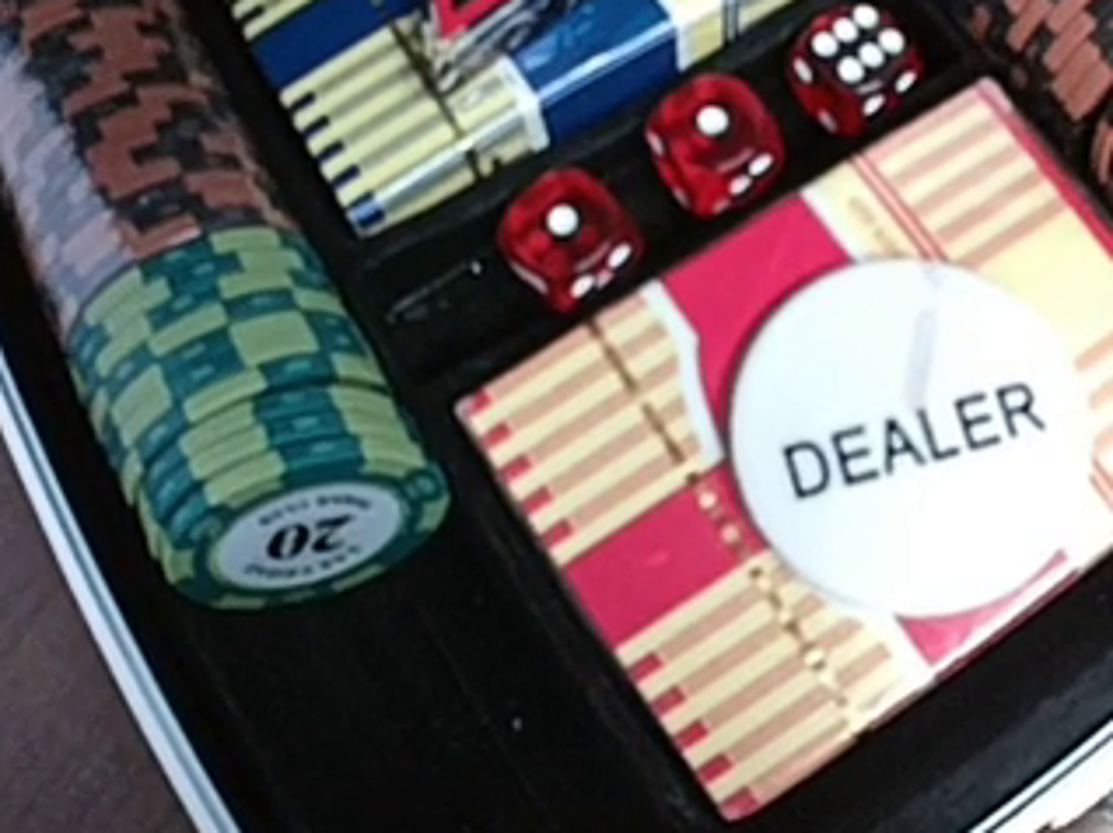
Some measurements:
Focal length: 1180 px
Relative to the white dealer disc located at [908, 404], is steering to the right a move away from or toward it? Toward.
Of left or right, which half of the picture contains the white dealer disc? Right.
